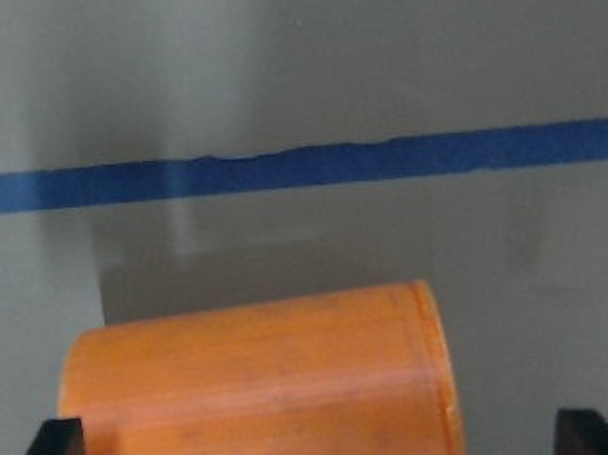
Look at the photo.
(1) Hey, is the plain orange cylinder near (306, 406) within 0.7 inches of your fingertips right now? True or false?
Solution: true
